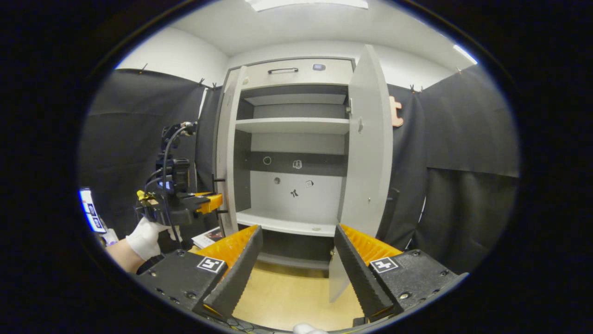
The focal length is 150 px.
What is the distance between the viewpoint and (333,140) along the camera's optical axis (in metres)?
0.768

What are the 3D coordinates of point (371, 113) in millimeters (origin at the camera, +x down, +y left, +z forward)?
(-115, -133, 225)

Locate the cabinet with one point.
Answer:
(296,125)

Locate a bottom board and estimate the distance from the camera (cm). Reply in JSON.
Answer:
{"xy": [282, 225], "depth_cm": 59.7}

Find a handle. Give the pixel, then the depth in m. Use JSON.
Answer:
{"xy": [282, 70], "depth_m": 0.447}

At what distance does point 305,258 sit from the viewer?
61.6 centimetres

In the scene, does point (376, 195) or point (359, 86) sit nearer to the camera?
point (376, 195)

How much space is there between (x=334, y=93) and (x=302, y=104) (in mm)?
256

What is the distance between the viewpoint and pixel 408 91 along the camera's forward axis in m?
0.837

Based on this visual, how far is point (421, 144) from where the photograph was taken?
33.48 inches

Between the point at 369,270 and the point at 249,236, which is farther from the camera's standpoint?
the point at 249,236

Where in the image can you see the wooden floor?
(287,292)

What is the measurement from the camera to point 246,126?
1.866 ft

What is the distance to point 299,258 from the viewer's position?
0.620 m

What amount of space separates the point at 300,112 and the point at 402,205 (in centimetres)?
105.7

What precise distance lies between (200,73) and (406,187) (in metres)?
2.091

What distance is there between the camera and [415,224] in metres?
0.899

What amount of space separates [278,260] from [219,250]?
66.6 centimetres

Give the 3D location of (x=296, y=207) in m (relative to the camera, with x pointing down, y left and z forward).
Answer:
(0.248, 0.007, 0.866)

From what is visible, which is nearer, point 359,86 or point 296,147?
point 359,86

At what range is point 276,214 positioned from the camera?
78.8cm
